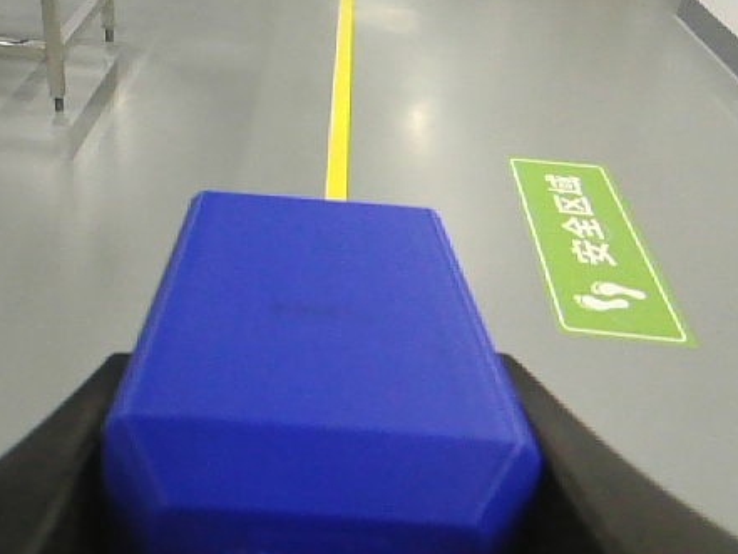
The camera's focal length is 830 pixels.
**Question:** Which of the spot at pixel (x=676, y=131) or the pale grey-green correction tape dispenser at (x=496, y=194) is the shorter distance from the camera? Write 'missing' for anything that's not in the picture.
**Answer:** missing

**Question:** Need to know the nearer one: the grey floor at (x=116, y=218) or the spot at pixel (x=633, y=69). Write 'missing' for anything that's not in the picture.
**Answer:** grey floor at (x=116, y=218)

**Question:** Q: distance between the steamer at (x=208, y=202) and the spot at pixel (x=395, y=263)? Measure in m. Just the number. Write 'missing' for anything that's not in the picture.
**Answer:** missing

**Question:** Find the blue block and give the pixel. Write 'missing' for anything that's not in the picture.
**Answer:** (x=315, y=337)

